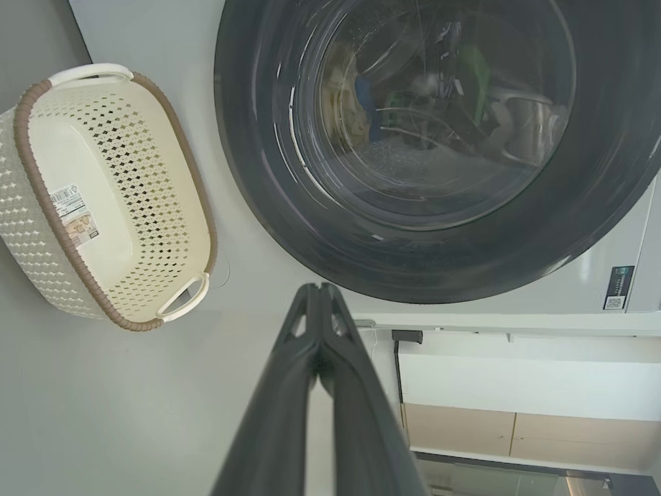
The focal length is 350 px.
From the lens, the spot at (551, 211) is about 40.3 cm away.
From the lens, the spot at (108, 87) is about 40.9 cm away.
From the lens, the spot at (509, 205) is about 43.2 cm away.
